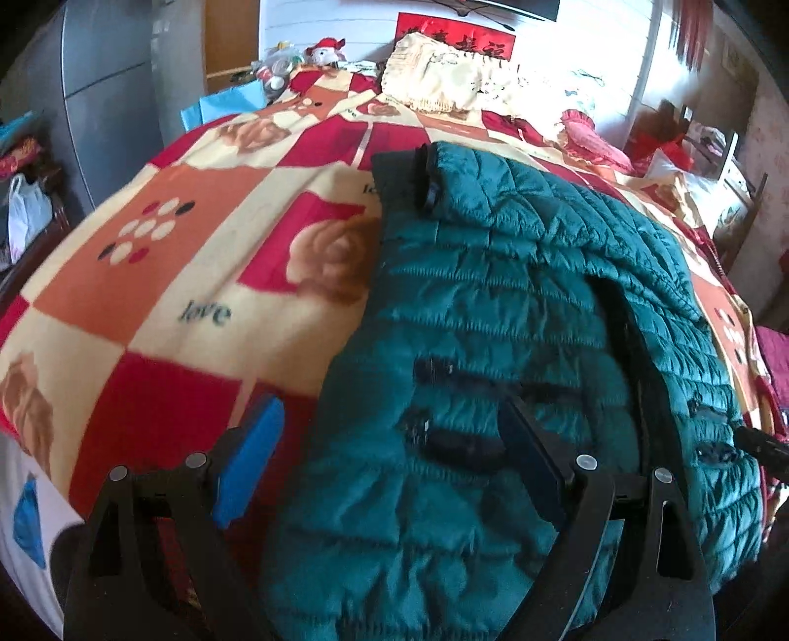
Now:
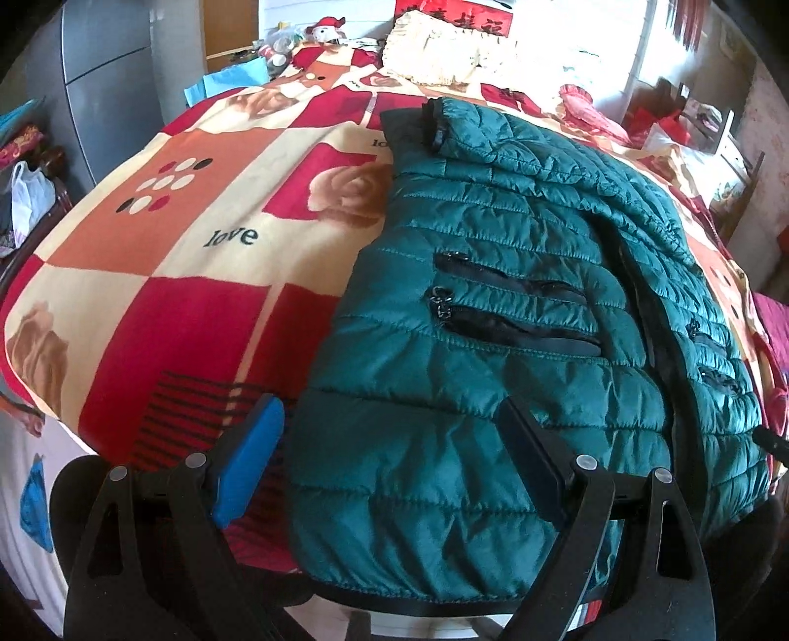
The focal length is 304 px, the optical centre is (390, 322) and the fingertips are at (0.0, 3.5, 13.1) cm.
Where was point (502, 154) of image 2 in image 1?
[502, 217]
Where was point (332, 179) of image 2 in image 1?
[315, 238]
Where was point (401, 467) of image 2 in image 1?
[365, 599]
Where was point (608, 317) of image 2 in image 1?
[604, 424]
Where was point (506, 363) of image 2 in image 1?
[483, 495]
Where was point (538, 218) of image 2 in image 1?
[539, 294]
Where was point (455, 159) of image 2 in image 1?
[449, 222]
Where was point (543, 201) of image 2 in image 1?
[545, 269]
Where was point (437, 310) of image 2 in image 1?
[412, 438]
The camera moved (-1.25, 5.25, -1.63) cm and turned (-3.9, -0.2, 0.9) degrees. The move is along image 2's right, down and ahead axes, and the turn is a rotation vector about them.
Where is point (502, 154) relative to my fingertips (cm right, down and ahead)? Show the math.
Same point in image 1: (502, 217)
Lens distortion: too large to triangulate
Depth by eye ≈ 23.7 cm
Right of the camera ≈ 10.5 cm
Down from the camera ≈ -15.5 cm
From the fingertips = (right, down, depth) - fingertips = (10.5, -15.5, 23.7) - (0.0, 3.5, 13.1) = (10.5, -19.0, 10.6) cm
Would the fingertips close on that exact spot? no
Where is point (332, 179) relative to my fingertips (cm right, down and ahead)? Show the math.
Same point in image 1: (315, 238)
Lens distortion: too large to triangulate
Depth by eye ≈ 29.6 cm
Right of the camera ≈ -6.1 cm
Down from the camera ≈ -15.3 cm
From the fingertips = (right, down, depth) - fingertips = (-6.1, -15.3, 29.6) - (0.0, 3.5, 13.1) = (-6.1, -18.8, 16.5) cm
Would the fingertips close on that exact spot? no
